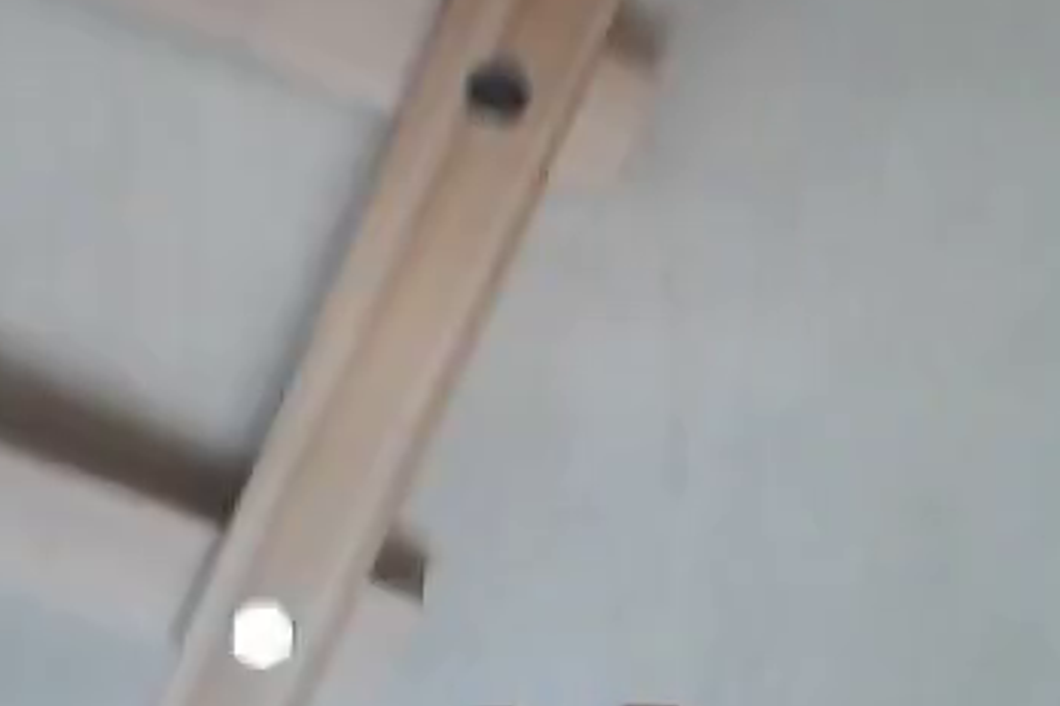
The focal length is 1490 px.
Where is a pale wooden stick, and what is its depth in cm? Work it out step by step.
Pixel: (519, 38)
Edge pixels: (322, 316), (457, 373)
Apparent span = sqrt((457 - 322)^2 + (373 - 316)^2) = 147 px
Real span: about 1.7 cm
Depth = focal length * real span / apparent span = 1490 * 1.7 / 147 = 17.2 cm
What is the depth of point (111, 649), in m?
0.19
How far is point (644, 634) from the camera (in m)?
0.19
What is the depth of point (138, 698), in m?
0.19
